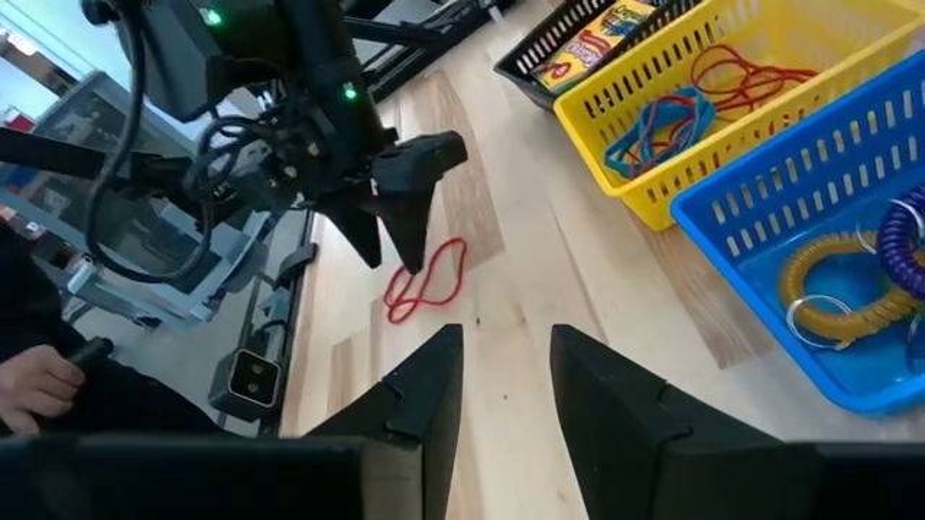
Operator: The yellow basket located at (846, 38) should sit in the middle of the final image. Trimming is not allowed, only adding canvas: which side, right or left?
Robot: Right
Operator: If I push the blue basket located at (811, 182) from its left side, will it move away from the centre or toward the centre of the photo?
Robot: Away from the centre
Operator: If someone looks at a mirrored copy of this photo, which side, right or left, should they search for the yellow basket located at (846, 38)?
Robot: Left
